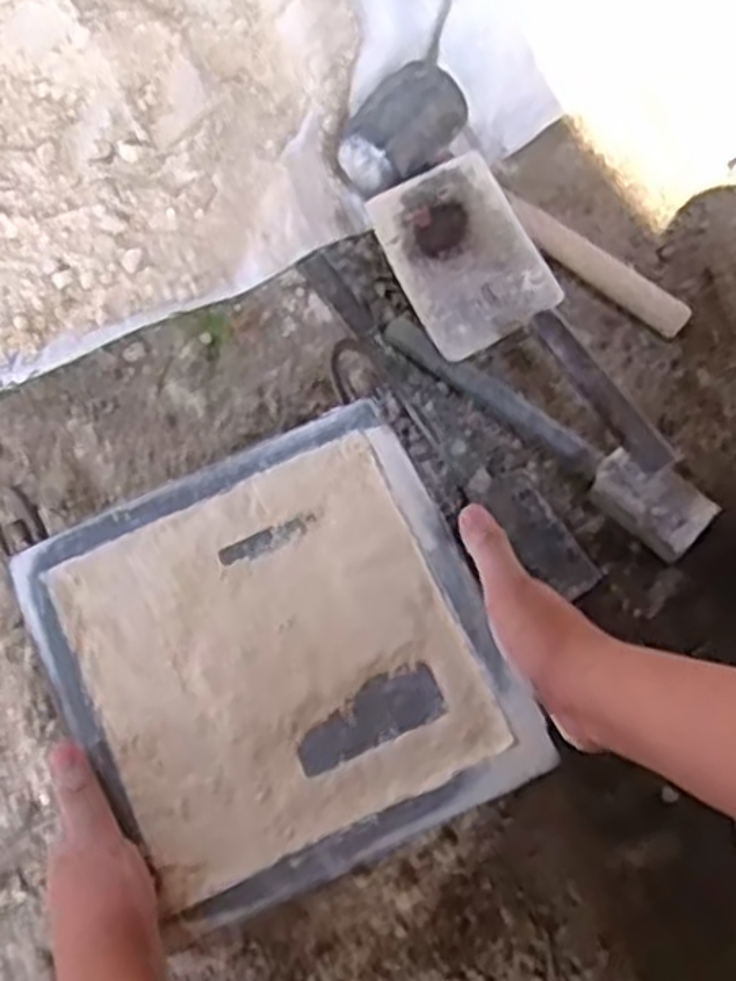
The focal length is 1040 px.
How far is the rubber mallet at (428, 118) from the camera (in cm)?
77.7
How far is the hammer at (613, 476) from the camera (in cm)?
72.6
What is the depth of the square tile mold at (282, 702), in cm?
58.9
